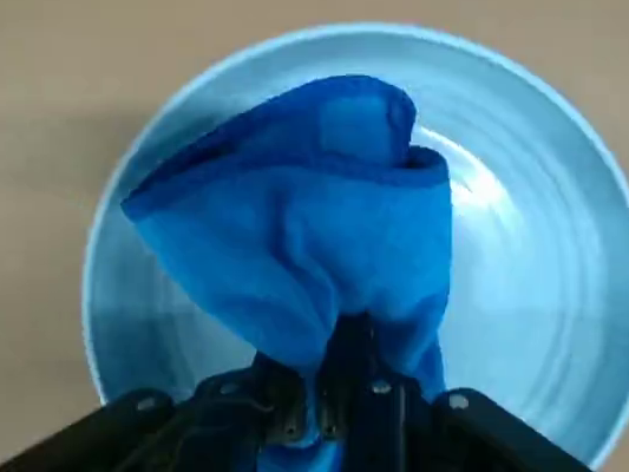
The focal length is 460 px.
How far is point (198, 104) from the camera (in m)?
0.154
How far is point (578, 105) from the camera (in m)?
0.175
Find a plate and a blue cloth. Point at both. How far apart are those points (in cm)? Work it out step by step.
Plate: at (546, 329), depth ≈ 17.4 cm
Blue cloth: at (302, 215), depth ≈ 13.9 cm
Gap in the image plane ≈ 10.1 cm
Depth gap = 17.4 - 13.9 = 3.5 cm
Straight-line distance = √(gap in the image plane² + depth gap²) = √(10.1² + 3.5²) = 10.7 cm
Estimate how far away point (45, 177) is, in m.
0.177
